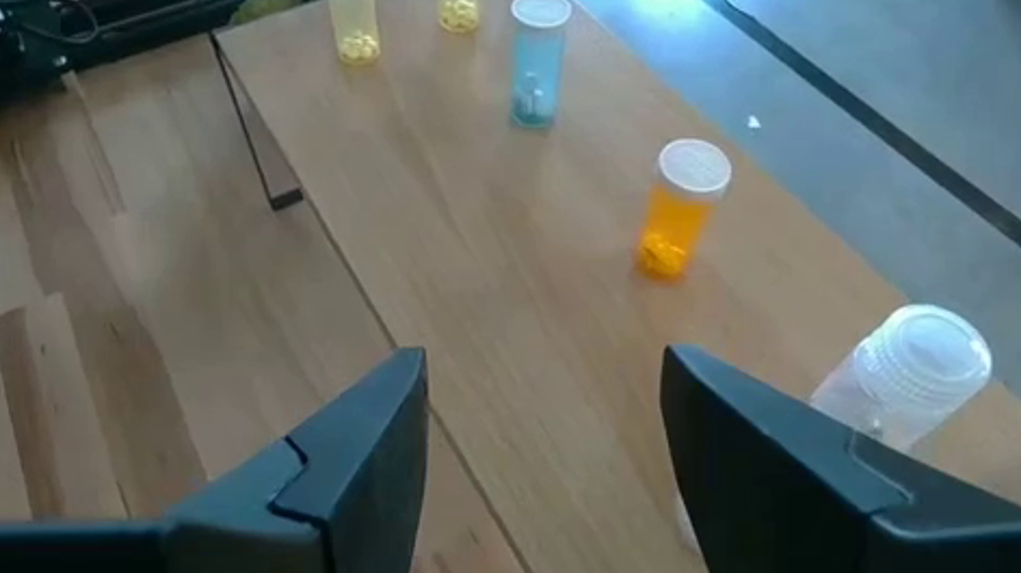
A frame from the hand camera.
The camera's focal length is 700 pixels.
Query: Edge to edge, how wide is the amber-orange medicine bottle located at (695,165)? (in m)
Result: Around 0.022 m
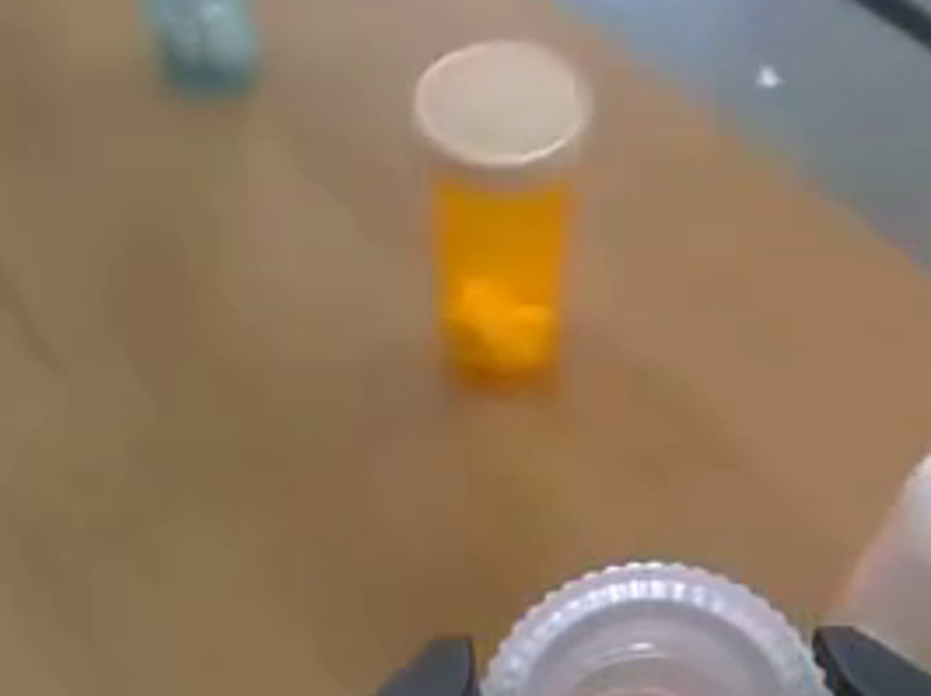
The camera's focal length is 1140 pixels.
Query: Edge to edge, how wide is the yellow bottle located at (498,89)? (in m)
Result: Around 0.022 m
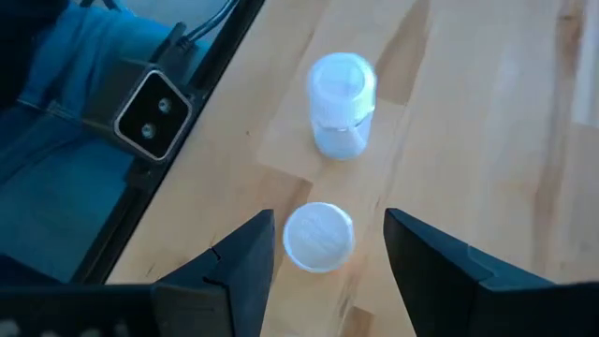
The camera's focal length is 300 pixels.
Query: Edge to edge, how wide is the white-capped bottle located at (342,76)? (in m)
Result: Around 0.032 m
